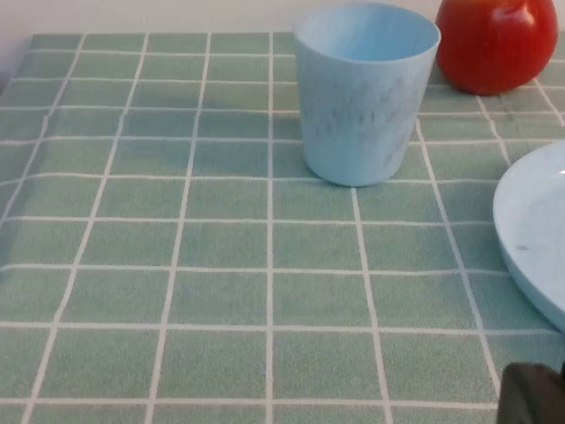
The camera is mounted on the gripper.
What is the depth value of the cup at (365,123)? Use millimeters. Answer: 393 mm.
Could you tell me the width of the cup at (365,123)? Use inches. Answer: Looks like 2.7 in.
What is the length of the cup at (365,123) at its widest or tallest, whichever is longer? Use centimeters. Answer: Looks like 10.8 cm.
